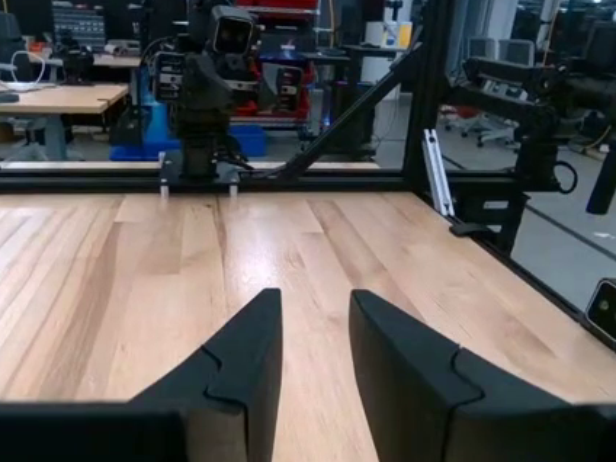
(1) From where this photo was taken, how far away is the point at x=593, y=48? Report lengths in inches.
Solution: Approximately 26.4 inches.
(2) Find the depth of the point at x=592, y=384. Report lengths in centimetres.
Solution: It's roughly 38.3 centimetres from the lens.
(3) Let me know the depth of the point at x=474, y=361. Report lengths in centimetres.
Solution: The camera is 7.2 centimetres from the point at x=474, y=361.
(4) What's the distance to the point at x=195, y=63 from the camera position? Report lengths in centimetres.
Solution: The depth is 53.5 centimetres.
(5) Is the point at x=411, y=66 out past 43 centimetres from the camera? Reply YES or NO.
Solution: YES.
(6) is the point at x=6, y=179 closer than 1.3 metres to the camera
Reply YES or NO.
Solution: YES.
